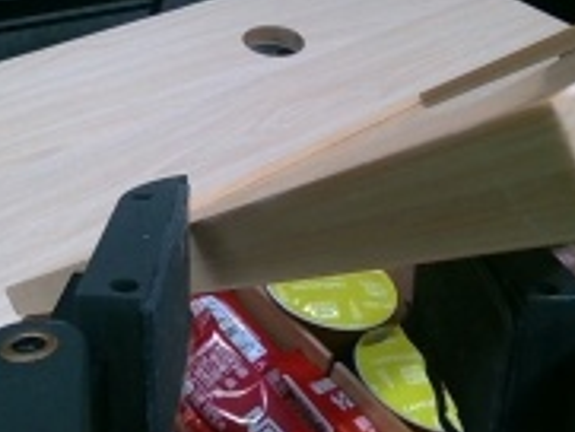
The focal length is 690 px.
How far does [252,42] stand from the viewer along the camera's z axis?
572 mm

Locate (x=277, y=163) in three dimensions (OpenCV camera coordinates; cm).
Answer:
(-0.7, -3.3, 43.9)

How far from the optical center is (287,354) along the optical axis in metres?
0.243

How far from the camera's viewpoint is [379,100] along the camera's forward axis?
1.669 feet

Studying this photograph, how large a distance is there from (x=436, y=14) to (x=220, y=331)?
1.522ft

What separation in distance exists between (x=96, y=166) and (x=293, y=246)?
352 millimetres

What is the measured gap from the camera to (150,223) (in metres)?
0.093

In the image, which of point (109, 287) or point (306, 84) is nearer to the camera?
point (109, 287)

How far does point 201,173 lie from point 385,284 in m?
0.183

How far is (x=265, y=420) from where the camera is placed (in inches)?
8.67

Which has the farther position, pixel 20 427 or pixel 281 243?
pixel 281 243

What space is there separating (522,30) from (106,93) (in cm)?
36.9

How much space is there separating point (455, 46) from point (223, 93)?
21.2 centimetres

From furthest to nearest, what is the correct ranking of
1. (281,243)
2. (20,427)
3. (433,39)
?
(433,39), (281,243), (20,427)

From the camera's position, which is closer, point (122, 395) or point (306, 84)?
point (122, 395)

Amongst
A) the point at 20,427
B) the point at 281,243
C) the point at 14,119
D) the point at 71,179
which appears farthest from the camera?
the point at 14,119

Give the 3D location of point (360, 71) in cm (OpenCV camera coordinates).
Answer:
(5.5, -11.2, 53.5)

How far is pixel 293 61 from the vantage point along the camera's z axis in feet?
1.758

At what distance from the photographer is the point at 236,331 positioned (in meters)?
0.247

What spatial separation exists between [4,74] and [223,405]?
1.171 feet

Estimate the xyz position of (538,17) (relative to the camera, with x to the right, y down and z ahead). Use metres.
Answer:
(0.227, -0.181, 0.636)

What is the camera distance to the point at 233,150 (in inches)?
17.57

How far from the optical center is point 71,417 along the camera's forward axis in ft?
0.199
